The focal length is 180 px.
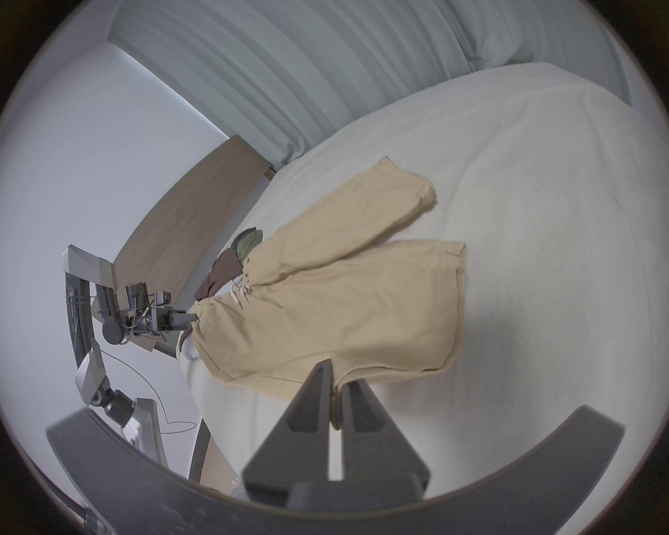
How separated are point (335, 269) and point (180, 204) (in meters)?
1.128

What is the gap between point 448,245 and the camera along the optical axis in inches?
6.63

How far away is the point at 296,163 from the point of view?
1.087 metres

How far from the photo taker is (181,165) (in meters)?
0.858

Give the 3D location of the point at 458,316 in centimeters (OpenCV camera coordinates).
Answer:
(10.5, 4.0, 13.1)

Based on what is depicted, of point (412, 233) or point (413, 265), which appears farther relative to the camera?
point (412, 233)

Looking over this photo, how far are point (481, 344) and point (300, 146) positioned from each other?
1.462 m

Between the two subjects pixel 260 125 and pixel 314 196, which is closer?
pixel 314 196

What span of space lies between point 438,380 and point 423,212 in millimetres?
192

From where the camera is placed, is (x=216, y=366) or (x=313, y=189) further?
(x=313, y=189)

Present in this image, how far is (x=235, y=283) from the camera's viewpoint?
487 mm

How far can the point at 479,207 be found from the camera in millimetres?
165

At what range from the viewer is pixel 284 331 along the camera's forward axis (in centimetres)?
24.3

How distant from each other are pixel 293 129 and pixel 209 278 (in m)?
1.126

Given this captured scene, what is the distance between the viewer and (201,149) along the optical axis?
963mm

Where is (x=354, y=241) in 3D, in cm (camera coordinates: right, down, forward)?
(2.6, -3.4, 23.0)

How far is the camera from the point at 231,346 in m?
0.276

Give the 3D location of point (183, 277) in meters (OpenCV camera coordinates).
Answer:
(-0.811, 0.050, 0.799)

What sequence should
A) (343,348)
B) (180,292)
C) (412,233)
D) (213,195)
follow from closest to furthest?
(343,348), (412,233), (180,292), (213,195)

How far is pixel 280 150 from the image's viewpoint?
117.5 cm

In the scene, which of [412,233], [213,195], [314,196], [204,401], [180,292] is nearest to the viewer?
[412,233]

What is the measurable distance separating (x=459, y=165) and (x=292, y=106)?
1220mm

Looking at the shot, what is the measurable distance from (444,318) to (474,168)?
221 millimetres
